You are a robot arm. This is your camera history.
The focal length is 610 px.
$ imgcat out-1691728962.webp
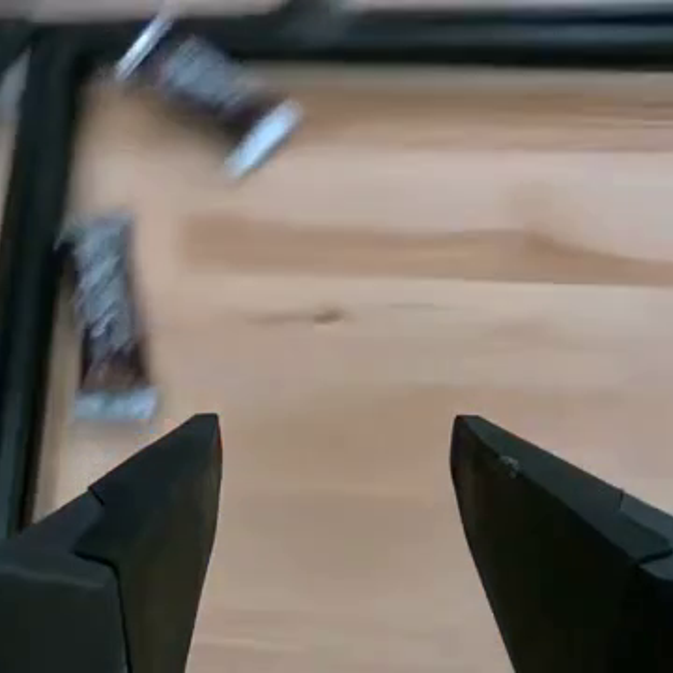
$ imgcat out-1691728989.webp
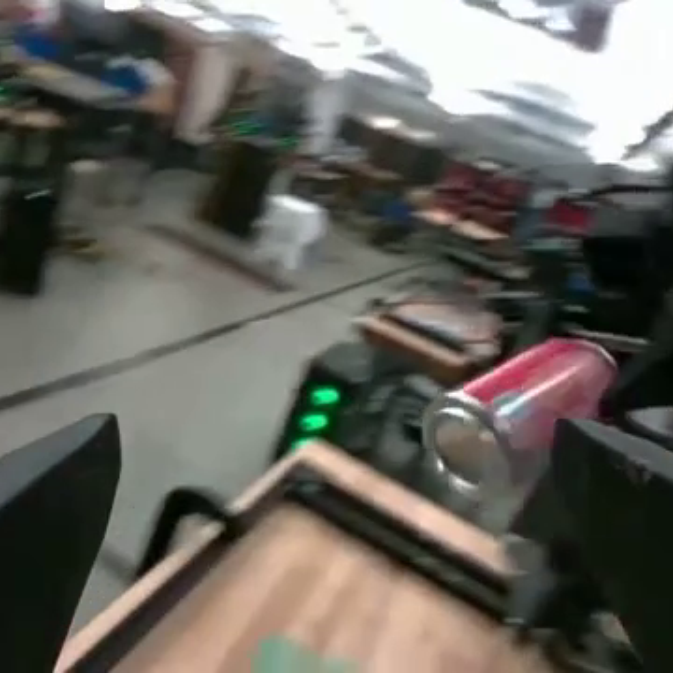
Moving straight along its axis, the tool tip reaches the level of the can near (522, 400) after 6.9 in.
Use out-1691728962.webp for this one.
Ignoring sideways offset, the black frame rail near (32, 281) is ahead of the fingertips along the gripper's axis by 6.1 in.
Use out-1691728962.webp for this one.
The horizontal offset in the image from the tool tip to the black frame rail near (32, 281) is 4.7 in to the left.
